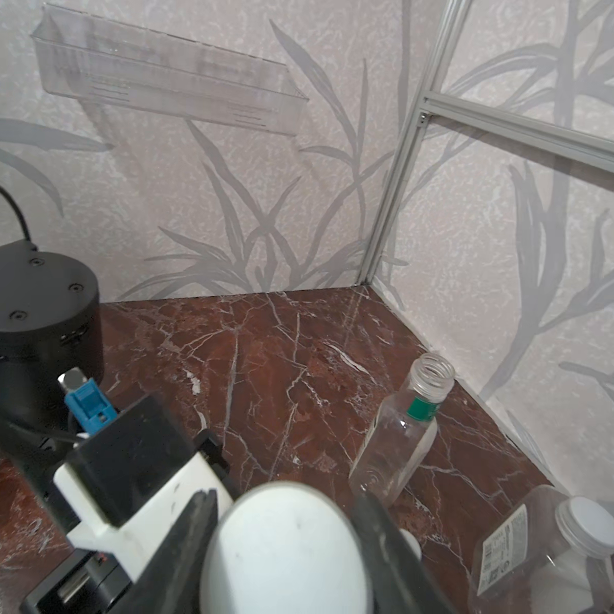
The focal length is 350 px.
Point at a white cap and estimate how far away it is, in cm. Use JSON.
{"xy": [587, 525], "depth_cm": 28.3}
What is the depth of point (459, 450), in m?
0.524
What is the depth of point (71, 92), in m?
0.431
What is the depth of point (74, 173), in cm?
57.9
